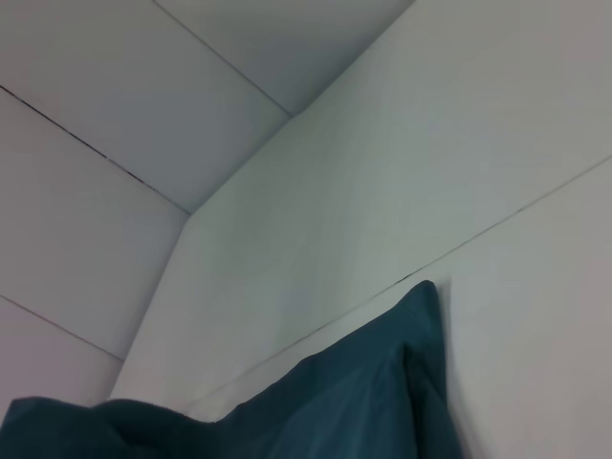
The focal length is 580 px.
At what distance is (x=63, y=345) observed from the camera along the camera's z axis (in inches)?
39.93

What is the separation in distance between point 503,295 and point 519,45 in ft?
0.973

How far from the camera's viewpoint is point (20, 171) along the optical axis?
111.6 centimetres

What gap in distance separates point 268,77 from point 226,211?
26.0cm

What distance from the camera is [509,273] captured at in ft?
1.300

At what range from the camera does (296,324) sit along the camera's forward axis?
0.602m

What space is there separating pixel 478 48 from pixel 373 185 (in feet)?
0.613

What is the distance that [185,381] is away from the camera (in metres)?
0.761

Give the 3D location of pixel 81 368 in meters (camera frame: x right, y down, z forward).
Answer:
(-0.399, 0.239, 1.015)

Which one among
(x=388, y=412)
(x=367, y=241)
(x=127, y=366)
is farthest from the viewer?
(x=127, y=366)

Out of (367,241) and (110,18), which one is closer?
(367,241)

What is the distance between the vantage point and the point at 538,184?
0.426m

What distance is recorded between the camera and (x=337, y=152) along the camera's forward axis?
803 mm

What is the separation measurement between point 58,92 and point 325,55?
0.540 m

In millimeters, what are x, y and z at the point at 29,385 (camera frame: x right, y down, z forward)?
(-457, 250, 947)

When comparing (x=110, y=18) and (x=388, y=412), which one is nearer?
(x=388, y=412)

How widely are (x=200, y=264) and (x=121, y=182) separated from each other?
0.350 meters

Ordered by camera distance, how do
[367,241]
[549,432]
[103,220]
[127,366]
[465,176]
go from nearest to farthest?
[549,432] < [465,176] < [367,241] < [127,366] < [103,220]

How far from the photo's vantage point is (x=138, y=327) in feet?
3.675

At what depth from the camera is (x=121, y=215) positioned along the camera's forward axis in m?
1.216

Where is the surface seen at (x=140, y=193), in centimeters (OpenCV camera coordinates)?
(-37.5, -8.2, 127.2)

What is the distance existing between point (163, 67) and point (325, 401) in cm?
79.3

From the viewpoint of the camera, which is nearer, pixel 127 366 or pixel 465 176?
pixel 465 176
